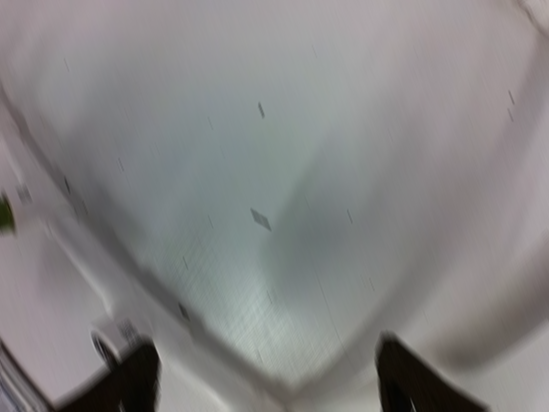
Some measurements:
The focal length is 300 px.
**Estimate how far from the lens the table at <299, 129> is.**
~19.5 cm

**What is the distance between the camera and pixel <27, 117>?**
~26.0 cm

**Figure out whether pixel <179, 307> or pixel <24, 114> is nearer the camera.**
pixel <179, 307>

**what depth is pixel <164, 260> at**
~21.0 cm

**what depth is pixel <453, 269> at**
~16.8 cm

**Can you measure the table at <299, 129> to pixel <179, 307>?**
~15.5 cm

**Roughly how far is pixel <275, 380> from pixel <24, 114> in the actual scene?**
~39.1 cm

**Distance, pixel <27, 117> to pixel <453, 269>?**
~44.7 cm

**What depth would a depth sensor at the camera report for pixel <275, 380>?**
~18.8 cm

